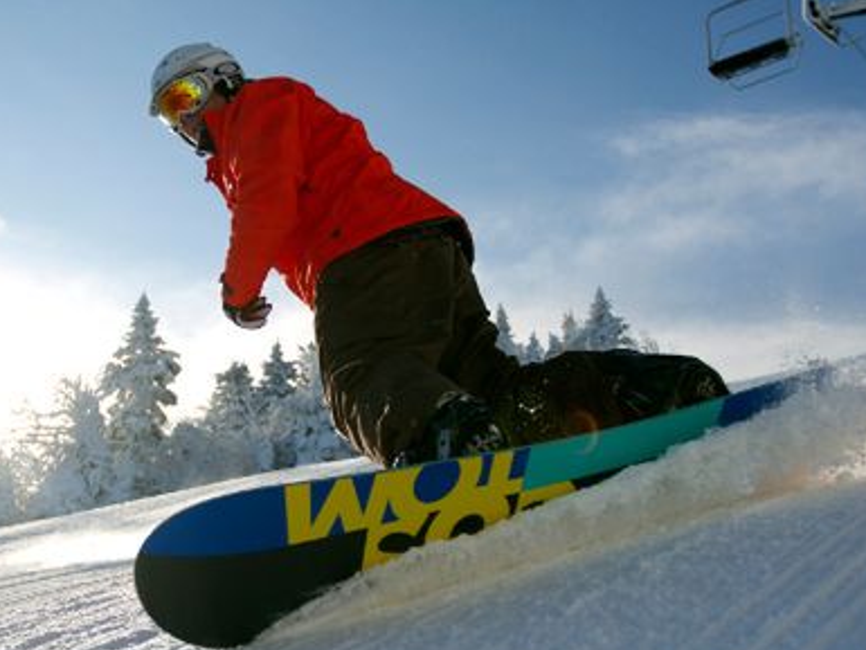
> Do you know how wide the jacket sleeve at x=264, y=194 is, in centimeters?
15.4 cm
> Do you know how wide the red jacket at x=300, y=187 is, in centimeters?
54.9 cm
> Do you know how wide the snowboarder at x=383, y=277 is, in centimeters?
52.5 cm
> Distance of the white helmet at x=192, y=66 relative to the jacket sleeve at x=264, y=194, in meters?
0.570 m
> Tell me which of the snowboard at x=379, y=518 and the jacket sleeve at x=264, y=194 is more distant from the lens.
the jacket sleeve
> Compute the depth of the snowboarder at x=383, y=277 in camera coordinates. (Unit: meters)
2.361 m
